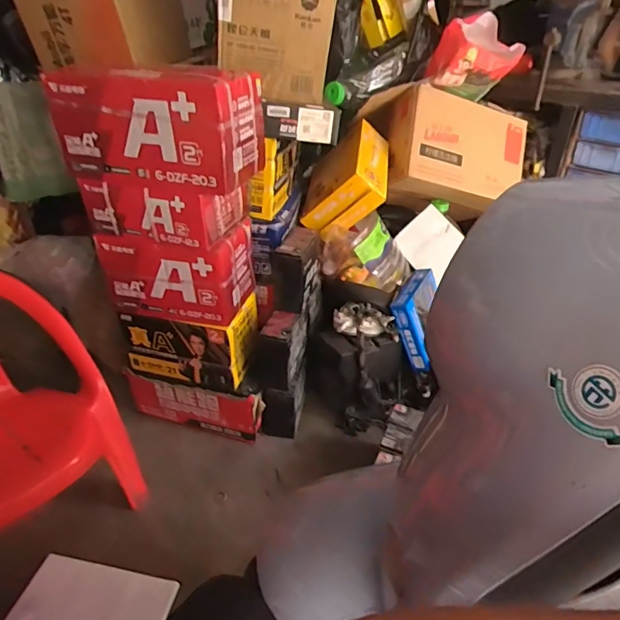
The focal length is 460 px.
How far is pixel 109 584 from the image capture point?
1022mm

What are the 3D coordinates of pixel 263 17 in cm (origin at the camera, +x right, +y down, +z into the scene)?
(-10.8, -68.3, 107.7)

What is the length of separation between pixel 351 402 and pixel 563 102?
55.68 inches

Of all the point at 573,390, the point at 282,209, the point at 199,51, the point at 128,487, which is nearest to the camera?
the point at 573,390

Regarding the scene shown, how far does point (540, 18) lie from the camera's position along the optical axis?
1745 millimetres

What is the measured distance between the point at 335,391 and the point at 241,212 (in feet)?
1.960

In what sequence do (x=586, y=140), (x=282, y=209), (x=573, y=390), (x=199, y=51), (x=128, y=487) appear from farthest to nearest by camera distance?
(x=586, y=140) > (x=199, y=51) > (x=282, y=209) > (x=128, y=487) > (x=573, y=390)

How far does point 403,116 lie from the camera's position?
1.475 meters

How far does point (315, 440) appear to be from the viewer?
4.534 ft

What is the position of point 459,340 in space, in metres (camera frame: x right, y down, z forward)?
(0.139, 0.028, 0.428)

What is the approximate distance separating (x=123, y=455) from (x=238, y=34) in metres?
1.030

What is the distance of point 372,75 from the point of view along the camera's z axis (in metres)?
1.427

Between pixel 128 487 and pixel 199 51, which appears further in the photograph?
pixel 199 51

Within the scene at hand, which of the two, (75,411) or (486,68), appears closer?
(75,411)

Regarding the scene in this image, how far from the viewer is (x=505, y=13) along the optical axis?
1806mm

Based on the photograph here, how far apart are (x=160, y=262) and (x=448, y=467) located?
860 mm

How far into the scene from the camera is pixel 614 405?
25.4 cm

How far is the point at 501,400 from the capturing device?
38.2 cm

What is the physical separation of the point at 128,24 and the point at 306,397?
3.649 ft

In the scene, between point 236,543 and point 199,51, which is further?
point 199,51

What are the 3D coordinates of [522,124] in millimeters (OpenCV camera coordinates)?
(731, -636, 1584)

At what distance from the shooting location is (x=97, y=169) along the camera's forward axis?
1.069m

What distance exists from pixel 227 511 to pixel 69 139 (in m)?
1.014
